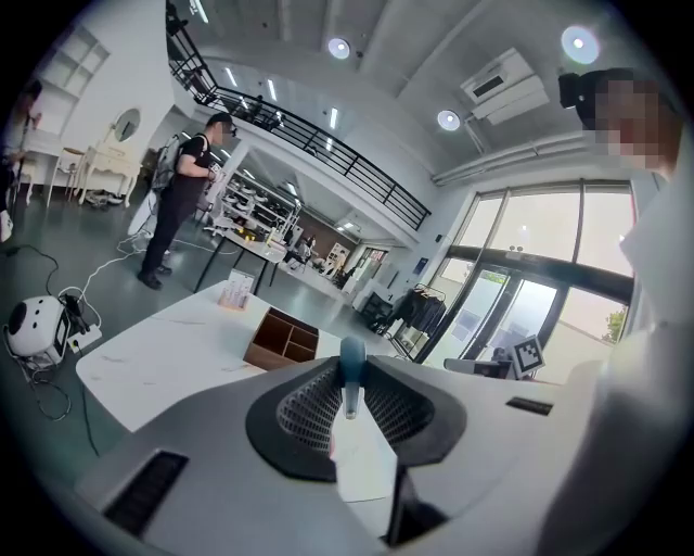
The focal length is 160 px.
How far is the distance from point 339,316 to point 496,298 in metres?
2.965

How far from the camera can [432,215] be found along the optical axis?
434.5cm

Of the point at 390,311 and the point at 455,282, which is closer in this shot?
the point at 455,282

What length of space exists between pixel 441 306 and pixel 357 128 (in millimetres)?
5017

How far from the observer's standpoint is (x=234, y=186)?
3.396 meters

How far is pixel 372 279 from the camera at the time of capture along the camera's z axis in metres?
4.615

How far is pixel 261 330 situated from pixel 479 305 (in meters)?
3.147

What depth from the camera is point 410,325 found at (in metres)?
2.873

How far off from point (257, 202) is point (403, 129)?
455.5 centimetres

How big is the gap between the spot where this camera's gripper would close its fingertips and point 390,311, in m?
3.782

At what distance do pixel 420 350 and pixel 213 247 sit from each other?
4.570 meters

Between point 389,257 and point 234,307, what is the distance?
5.136 meters

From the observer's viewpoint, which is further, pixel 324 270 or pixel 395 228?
pixel 324 270

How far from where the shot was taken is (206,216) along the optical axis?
121.18 inches

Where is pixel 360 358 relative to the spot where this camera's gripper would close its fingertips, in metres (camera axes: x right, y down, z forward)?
(-0.001, -0.002, -0.013)

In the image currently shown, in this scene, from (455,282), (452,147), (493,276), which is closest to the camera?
(493,276)

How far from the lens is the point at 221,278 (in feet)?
6.489

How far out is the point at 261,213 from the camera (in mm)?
4051

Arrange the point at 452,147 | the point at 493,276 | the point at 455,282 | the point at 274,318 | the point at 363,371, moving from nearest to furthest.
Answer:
the point at 363,371 < the point at 274,318 < the point at 493,276 < the point at 455,282 < the point at 452,147

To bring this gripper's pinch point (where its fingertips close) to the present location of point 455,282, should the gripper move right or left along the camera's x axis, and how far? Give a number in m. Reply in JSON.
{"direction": "right", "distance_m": 2.232}

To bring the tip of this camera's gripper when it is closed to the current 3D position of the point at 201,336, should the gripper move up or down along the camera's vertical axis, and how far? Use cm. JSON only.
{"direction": "down", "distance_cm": 11.2}

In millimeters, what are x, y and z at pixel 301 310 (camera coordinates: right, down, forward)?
(-807, 573, 2744)

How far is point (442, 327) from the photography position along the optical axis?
278.4cm

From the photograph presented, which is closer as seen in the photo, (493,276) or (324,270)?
(493,276)

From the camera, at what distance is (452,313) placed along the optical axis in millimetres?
2749

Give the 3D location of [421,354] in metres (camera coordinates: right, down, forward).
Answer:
(1.404, 1.507, 2.863)

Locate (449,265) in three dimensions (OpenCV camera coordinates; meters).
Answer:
(2.329, -0.263, 3.455)
